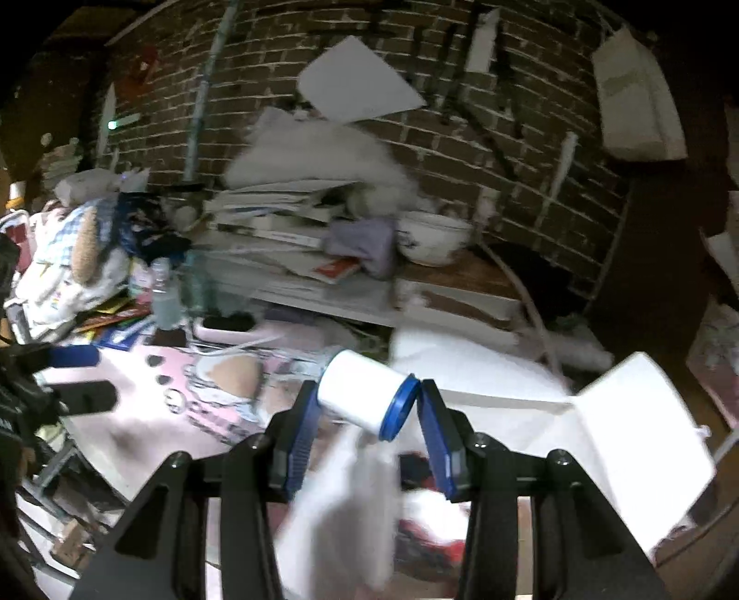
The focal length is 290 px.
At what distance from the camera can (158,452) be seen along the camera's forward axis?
0.204 m

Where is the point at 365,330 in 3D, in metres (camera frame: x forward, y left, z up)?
(0.445, 0.006, -0.028)

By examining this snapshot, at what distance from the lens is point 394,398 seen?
10.1 centimetres

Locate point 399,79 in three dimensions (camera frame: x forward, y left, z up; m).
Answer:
(0.479, -0.068, 0.532)

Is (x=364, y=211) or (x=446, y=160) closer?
(x=364, y=211)

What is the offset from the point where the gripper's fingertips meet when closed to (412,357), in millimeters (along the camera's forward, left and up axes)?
(81, -32, 2)

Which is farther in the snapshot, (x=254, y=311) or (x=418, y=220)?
(x=254, y=311)

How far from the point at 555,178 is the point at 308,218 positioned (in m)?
0.562

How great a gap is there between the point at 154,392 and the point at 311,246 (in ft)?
0.954

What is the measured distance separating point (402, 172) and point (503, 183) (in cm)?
25.6

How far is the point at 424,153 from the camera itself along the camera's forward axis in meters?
0.559

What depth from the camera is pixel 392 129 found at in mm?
548

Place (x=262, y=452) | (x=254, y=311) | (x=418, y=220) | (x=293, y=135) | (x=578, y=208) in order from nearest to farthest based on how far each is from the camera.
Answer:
1. (x=262, y=452)
2. (x=418, y=220)
3. (x=254, y=311)
4. (x=293, y=135)
5. (x=578, y=208)

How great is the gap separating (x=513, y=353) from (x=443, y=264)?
16.3cm

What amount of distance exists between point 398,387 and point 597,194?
73.7 cm

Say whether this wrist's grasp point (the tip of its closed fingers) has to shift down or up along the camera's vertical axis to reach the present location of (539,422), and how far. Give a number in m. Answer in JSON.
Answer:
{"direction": "down", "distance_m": 0.052}

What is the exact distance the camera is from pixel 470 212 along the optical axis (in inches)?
23.33

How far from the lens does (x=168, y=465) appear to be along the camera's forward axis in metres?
0.056

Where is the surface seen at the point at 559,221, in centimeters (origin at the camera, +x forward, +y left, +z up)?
(54.0, -45.6, 22.0)

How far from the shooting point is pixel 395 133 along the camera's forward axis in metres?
0.551

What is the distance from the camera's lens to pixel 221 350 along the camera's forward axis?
1.165 feet

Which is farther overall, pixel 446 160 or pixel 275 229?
pixel 446 160

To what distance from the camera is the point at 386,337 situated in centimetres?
42.5

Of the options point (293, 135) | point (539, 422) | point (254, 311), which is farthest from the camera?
point (293, 135)

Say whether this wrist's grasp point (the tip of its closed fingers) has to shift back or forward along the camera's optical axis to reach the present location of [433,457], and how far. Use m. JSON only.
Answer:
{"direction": "back", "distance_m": 0.048}

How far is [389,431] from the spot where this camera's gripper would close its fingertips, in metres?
0.032

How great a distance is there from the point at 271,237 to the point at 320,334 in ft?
0.558
